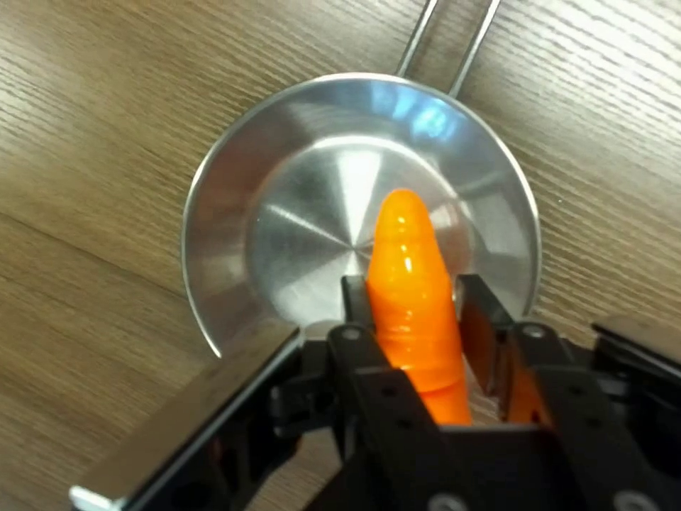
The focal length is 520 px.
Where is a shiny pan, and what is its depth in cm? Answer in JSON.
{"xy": [303, 240], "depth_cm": 22.6}
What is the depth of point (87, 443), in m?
0.263
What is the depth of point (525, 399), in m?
0.096
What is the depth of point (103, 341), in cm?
25.2
